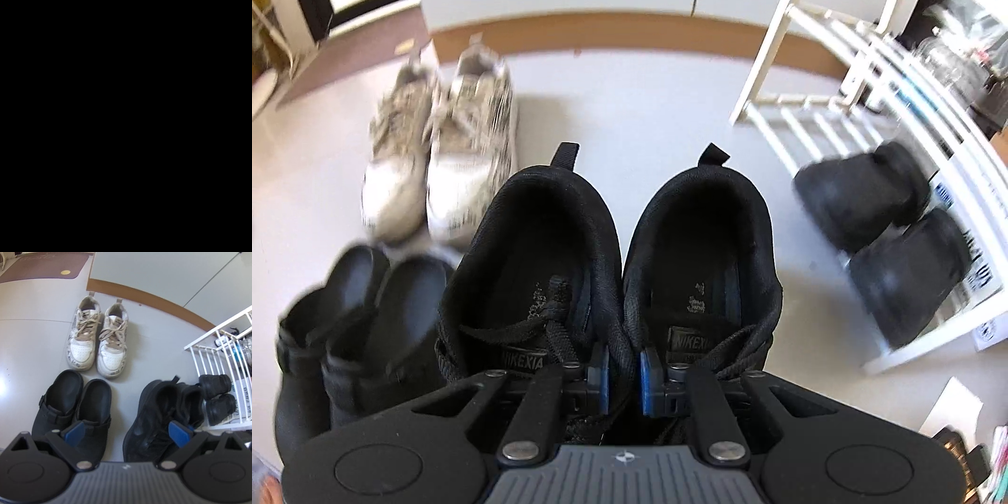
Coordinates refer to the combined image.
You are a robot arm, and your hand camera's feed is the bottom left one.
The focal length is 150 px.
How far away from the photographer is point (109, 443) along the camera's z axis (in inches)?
17.32

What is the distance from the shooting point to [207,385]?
531mm

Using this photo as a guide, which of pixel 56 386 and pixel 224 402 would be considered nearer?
pixel 56 386

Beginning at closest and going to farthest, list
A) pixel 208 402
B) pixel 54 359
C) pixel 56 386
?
1. pixel 56 386
2. pixel 54 359
3. pixel 208 402

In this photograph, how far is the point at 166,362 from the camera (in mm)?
621

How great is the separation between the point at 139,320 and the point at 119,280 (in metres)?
0.221

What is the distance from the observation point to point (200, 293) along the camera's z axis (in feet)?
1.801

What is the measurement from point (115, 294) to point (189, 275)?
0.374m

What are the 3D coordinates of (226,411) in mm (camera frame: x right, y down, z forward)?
(445, 141, 508)

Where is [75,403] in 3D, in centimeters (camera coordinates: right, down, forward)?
(-14.6, 7.1, 38.9)

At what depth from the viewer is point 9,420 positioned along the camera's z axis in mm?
349

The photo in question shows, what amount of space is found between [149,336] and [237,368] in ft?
1.423

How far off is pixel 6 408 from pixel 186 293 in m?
0.902

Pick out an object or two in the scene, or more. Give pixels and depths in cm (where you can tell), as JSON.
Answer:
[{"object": "white rack", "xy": [224, 333], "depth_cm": 53.5}, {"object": "brown mat", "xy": [42, 267]}]

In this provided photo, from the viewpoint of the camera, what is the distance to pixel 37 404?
1.319 ft

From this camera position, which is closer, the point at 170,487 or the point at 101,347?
the point at 170,487

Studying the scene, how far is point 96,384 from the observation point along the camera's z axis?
0.457 metres

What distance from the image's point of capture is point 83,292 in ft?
1.986
